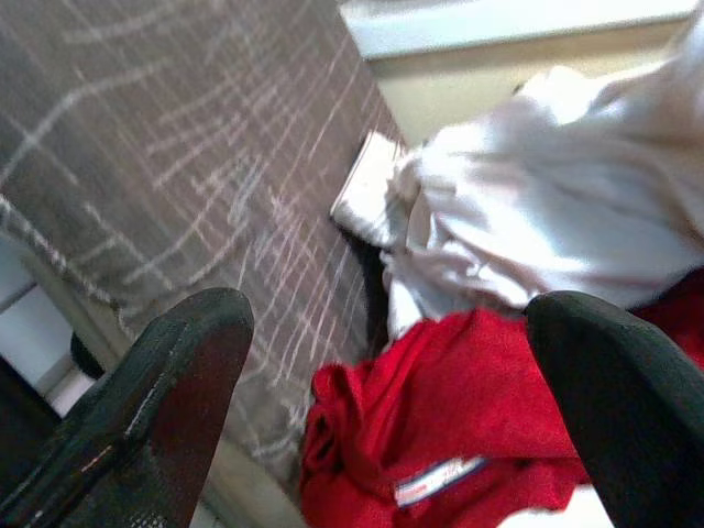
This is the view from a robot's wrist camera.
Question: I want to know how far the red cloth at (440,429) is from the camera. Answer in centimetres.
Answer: About 19.0 cm.

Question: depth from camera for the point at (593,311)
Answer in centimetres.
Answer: About 8.1 cm.

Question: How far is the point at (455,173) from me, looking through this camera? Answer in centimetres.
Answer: About 27.8 cm.

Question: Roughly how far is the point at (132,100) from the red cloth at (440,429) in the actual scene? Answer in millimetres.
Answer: About 204 mm.

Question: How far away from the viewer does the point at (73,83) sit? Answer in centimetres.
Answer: About 18.1 cm.

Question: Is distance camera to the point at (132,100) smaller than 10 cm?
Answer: No.

